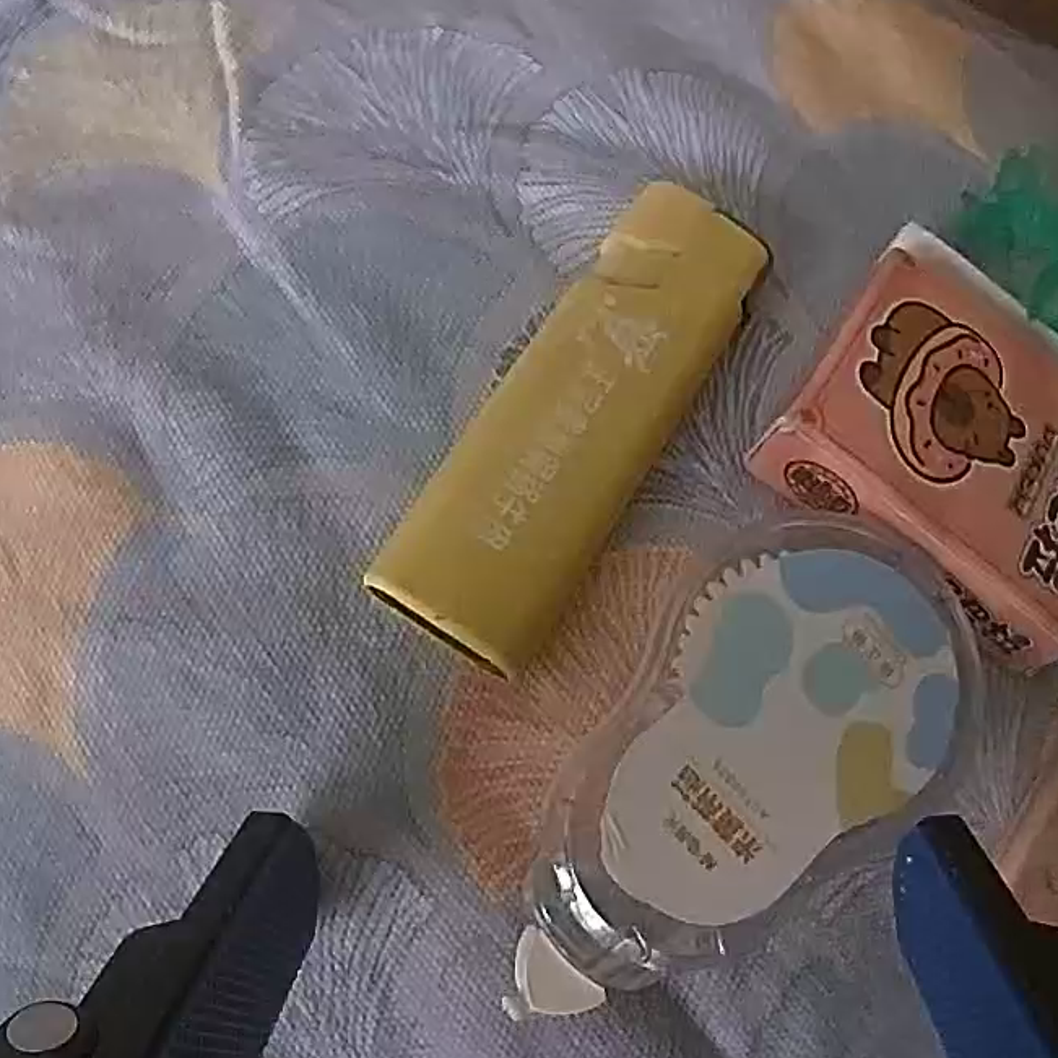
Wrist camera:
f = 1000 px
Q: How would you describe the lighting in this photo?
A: The lighting is rather dim and muted.
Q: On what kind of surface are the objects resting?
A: A leaf-patterned fabric
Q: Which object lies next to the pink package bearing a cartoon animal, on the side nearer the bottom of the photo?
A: A clear-cased correction tape dispenser with coloured patches lies next to the pink package.
